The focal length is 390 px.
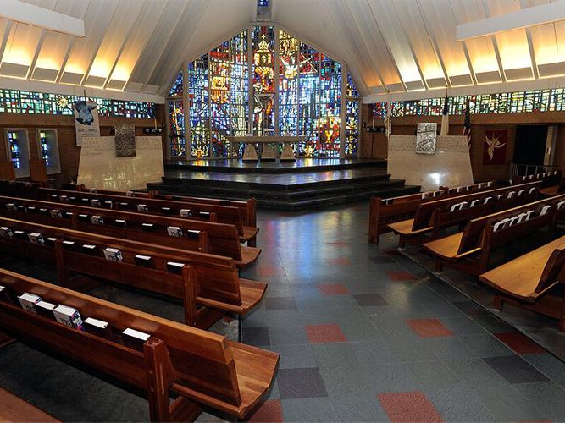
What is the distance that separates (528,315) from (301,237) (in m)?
3.07

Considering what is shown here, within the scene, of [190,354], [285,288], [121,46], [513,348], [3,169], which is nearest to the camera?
[190,354]

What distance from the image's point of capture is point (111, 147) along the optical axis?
910 centimetres

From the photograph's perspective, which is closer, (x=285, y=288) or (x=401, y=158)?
(x=285, y=288)

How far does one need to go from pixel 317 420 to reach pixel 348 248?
10.9 ft

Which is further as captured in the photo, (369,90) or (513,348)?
(369,90)

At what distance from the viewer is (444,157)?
928 cm

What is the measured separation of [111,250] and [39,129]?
10488 mm

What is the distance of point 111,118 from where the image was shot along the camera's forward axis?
13.3 meters

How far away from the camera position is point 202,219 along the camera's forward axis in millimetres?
4174

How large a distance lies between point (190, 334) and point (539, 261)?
3.32 meters

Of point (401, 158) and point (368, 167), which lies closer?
point (401, 158)

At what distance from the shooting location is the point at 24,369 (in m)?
2.37

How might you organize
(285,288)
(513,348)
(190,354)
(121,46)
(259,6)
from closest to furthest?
(190,354)
(513,348)
(285,288)
(121,46)
(259,6)

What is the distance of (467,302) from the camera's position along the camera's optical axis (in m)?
3.56

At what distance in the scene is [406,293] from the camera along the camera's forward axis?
373 centimetres

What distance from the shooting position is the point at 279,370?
2.45 metres

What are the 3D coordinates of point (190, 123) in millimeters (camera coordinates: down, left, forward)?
(-3566, 3764, 15619)

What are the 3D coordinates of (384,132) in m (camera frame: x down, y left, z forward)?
(-3.20, -4.09, 15.89)

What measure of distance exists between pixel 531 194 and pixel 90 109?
1203 centimetres

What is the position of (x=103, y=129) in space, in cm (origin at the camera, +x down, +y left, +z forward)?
(-288, 624, 1326)

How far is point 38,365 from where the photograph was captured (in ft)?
7.90

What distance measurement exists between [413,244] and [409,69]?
1064cm
